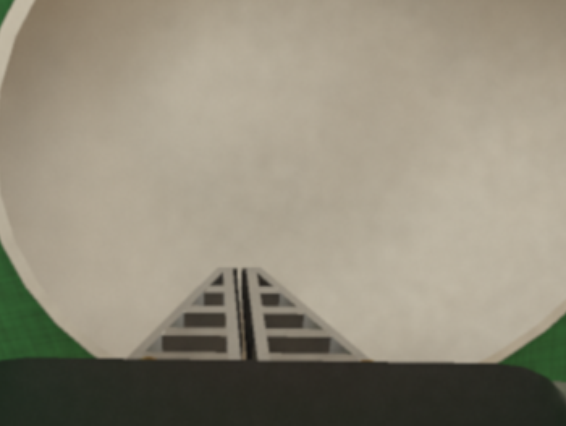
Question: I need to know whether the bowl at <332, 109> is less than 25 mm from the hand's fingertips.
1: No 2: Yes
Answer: 1

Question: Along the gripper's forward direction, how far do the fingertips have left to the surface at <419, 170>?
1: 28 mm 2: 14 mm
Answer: 1

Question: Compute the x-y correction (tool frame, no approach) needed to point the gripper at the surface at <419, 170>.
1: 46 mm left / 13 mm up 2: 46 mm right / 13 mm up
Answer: 2

